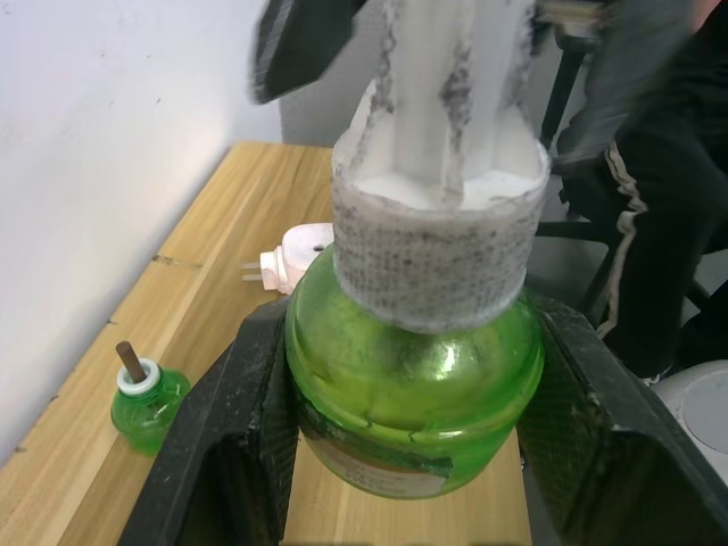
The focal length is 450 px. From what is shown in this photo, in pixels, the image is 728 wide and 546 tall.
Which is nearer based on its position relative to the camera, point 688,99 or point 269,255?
point 269,255

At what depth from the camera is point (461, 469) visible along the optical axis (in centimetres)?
6.8

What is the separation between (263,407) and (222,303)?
0.932ft

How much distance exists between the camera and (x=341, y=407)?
0.064 meters

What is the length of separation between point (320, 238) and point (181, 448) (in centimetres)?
29.3

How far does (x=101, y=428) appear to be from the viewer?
25.3 cm

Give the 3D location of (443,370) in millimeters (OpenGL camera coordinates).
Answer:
(10, -13, -60)

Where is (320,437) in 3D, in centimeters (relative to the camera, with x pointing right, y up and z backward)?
(-0.7, -2.6, -6.9)

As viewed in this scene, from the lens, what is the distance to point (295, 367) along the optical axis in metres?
0.068

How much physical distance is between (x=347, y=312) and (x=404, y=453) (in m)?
0.021

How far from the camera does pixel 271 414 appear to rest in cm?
6.2

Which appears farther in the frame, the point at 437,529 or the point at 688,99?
the point at 688,99

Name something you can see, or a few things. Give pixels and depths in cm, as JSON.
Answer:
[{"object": "mosquito repellent heater", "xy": [298, 254], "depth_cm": 33.4}, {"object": "bottle", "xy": [410, 377], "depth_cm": 6.0}]

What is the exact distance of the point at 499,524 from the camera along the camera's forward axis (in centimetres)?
22.5

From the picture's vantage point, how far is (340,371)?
6.3cm

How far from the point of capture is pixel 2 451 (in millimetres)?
266

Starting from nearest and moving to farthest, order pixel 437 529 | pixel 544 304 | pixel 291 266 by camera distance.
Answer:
1. pixel 544 304
2. pixel 437 529
3. pixel 291 266
